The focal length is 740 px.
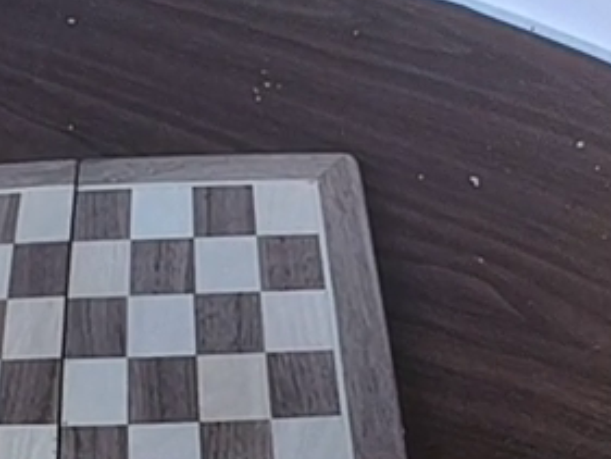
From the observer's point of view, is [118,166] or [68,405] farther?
[118,166]

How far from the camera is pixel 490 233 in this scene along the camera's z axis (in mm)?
398

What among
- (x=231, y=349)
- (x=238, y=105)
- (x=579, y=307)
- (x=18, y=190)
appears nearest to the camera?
(x=231, y=349)

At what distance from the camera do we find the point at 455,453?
323 mm

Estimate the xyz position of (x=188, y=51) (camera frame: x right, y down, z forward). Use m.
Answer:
(-0.073, -0.114, 0.458)

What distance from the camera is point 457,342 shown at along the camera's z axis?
14.06 inches

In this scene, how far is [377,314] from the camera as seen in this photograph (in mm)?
334

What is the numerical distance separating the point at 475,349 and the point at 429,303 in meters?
0.033

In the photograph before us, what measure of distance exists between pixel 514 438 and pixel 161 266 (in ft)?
0.604

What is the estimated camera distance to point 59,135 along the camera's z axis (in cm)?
40.8

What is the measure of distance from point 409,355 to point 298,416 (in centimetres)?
7.4

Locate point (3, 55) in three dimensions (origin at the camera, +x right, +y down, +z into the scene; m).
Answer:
(-0.194, -0.116, 0.444)

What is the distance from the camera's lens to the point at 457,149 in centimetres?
43.1

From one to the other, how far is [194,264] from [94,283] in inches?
1.85

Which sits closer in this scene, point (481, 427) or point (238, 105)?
point (481, 427)

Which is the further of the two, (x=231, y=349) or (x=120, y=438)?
(x=231, y=349)

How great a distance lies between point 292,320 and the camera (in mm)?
326

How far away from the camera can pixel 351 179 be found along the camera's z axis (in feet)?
1.237

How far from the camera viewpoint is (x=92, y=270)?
0.330 m

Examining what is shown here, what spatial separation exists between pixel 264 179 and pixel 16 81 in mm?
183

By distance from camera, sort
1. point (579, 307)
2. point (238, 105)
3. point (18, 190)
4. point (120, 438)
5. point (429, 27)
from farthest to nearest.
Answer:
1. point (429, 27)
2. point (238, 105)
3. point (579, 307)
4. point (18, 190)
5. point (120, 438)

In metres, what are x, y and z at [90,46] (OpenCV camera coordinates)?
(-0.137, -0.120, 0.453)
